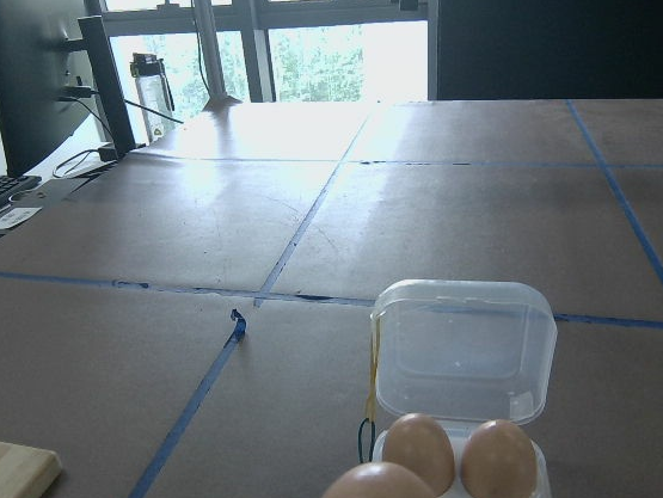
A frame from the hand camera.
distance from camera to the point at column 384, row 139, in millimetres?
Approx. 1013 mm.

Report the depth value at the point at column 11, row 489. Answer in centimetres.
Approx. 35.6 cm.

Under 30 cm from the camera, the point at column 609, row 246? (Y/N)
N.

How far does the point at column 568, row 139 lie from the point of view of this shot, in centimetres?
Approx. 94.1 cm.

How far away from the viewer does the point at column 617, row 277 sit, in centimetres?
Approx. 55.7 cm.

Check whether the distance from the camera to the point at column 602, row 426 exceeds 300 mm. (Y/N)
Y.

